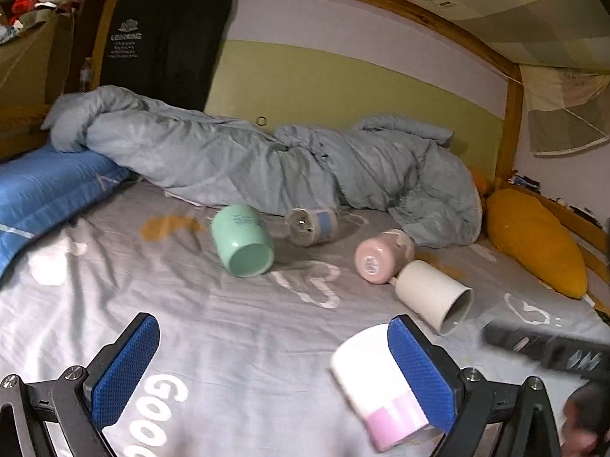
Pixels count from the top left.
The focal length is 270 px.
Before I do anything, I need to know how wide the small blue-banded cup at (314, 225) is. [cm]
7.3

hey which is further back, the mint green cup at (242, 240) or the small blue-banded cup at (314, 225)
small blue-banded cup

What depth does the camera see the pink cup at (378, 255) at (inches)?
16.8

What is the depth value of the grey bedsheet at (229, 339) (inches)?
10.9

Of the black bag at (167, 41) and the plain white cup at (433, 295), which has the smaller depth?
plain white cup

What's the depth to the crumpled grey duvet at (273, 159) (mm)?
660

